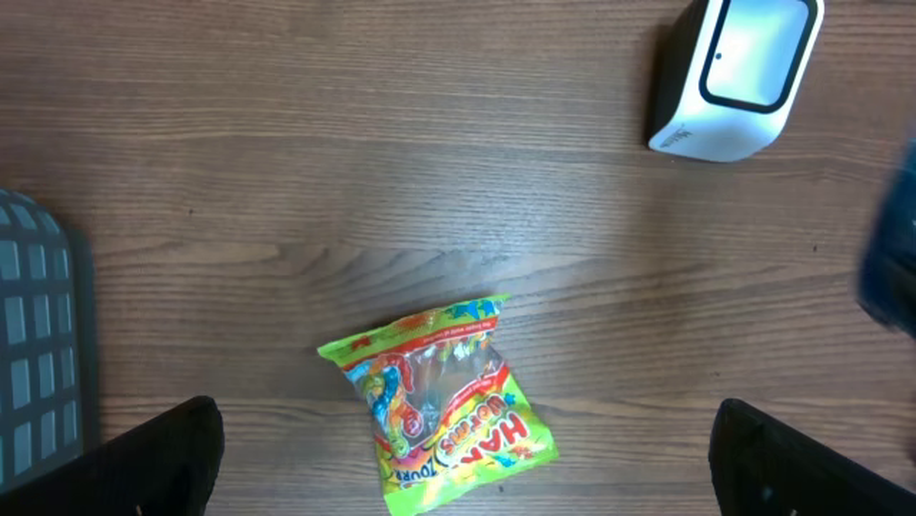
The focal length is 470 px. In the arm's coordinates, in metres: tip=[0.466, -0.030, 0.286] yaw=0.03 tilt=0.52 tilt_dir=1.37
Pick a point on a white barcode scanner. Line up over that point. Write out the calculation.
White barcode scanner: at (736, 50)
Where the gripper would land: (415, 321)
Gap right in the picture ≈ 0.231 m
Gap up in the picture ≈ 0.201 m
Picture right, in the arm's axes = (cos(yaw), sin(yaw)) = (cos(0.03), sin(0.03)) = (1.000, 0.030)
Picture up, in the arm's axes = (-sin(yaw), cos(yaw)) = (-0.030, 1.000)
Move = gap right × picture right + gap up × picture up = 0.231 × (1.000, 0.030) + 0.201 × (-0.030, 1.000) = (0.225, 0.208) m
Goal = tip + move = (0.466, -0.030) + (0.225, 0.208) = (0.691, 0.178) m
Length of the move = √(0.225² + 0.208²) = 0.306 m
Lined up before the move (within 0.02 m)? 0.306 ≥ 0.02, so no
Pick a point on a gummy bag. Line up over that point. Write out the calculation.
Gummy bag: at (463, 436)
Where the gripper would land: (415, 321)
Gap right in the picture ≈ 0.036 m
Gap up in the picture ≈ -0.088 m
Picture right, in the arm's axes = (cos(yaw), sin(yaw)) = (cos(0.03), sin(0.03)) = (1.000, 0.030)
Picture up, in the arm's axes = (-sin(yaw), cos(yaw)) = (-0.030, 1.000)
Move = gap right × picture right + gap up × picture up = 0.036 × (1.000, 0.030) + (-0.088) × (-0.030, 1.000) = (0.039, -0.087) m
Goal = tip + move = (0.466, -0.030) + (0.039, -0.087) = (0.505, -0.117) m
Length of the move = √(0.039² + (-0.087)²) = 0.095 m
Lined up before the move (within 0.02 m)? 0.095 ≥ 0.02, so no
